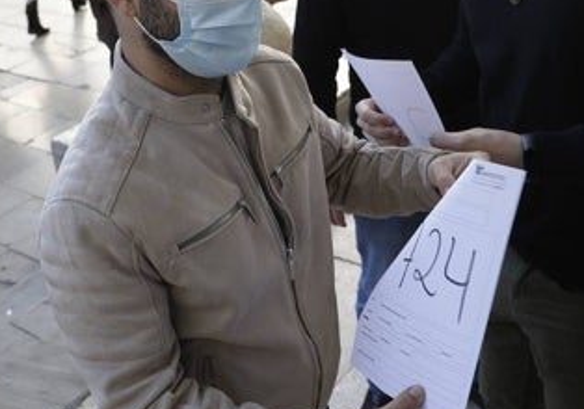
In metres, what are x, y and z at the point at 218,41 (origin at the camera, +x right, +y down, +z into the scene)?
(-0.13, -0.28, 1.45)

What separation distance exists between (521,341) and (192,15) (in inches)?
51.3

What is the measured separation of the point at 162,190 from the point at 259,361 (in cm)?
39

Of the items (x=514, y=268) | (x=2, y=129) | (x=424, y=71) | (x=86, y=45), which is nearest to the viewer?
(x=514, y=268)

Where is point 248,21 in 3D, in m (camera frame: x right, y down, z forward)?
(-0.08, -0.33, 1.50)

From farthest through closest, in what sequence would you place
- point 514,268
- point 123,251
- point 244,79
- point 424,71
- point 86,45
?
point 86,45 → point 424,71 → point 514,268 → point 244,79 → point 123,251

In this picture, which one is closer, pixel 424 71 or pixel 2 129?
pixel 424 71

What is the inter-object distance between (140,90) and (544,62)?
2.95 ft

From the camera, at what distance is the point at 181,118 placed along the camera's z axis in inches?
55.6

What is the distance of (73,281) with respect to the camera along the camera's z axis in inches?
51.5

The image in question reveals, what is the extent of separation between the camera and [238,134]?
59.0 inches

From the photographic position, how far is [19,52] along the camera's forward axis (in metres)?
7.99

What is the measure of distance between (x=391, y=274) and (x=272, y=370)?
0.28m

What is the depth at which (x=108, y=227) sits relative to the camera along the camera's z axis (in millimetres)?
1301

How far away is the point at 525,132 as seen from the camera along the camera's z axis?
1.94 meters

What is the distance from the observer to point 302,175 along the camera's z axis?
163 cm

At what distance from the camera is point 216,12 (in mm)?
1432

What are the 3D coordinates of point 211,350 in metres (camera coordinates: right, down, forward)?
(-0.15, 0.26, 1.51)

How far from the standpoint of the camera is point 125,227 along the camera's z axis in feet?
4.31

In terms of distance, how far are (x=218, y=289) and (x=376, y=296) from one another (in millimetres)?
322

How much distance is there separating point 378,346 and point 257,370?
0.22m

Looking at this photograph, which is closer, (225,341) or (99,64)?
(225,341)

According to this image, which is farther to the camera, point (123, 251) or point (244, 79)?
point (244, 79)
